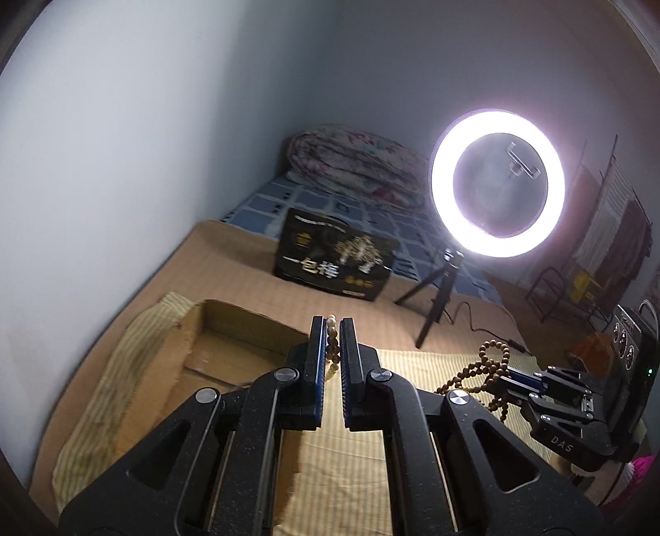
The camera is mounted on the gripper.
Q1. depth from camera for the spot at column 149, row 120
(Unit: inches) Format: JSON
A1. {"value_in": 10.0}

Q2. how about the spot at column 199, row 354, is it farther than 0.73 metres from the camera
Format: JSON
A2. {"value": false}

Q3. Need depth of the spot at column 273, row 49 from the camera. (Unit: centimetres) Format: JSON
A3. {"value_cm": 50.7}

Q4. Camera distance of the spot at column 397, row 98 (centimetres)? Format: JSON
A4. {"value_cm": 115.3}

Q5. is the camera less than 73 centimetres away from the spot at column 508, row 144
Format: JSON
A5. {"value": true}

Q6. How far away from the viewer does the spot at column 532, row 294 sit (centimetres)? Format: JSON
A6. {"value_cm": 172.6}

